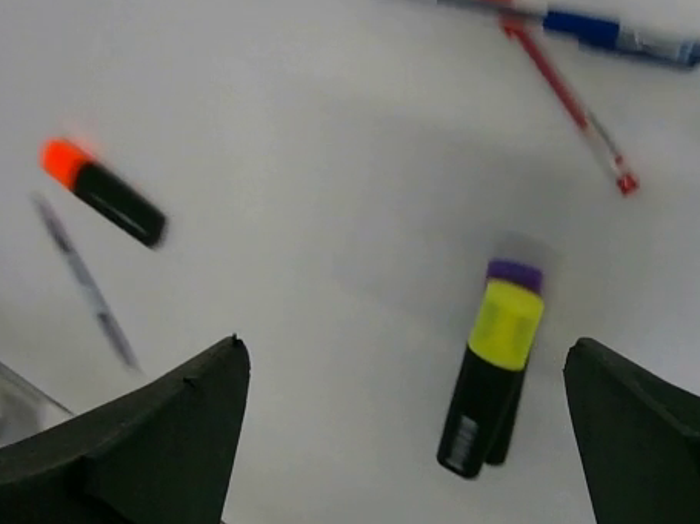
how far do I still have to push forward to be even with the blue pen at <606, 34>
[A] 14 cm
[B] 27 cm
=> A
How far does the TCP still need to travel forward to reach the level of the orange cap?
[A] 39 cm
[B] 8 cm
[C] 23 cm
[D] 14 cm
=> C
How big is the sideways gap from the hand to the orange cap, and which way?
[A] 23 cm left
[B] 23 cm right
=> A
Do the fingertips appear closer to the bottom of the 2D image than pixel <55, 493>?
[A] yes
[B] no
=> B
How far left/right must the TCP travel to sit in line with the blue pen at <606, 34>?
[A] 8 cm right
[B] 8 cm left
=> A
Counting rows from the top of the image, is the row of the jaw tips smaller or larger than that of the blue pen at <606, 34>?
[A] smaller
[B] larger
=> B
